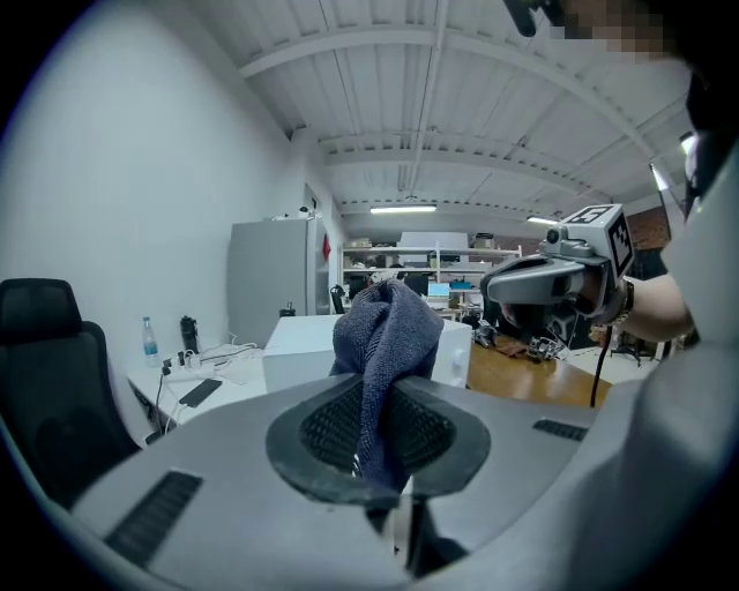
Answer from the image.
1. Estimate depth: the surface at (438, 223).
3.7 m
2. What's the depth to the surface at (265, 144)?
1.1 m
3. the depth at the microwave near (301, 342)?
0.3 m
4. So how far is the surface at (378, 188) from the microwave near (301, 342)?
3.4 m
5. At what distance from the camera does the surface at (378, 188) appear?
3.0 m
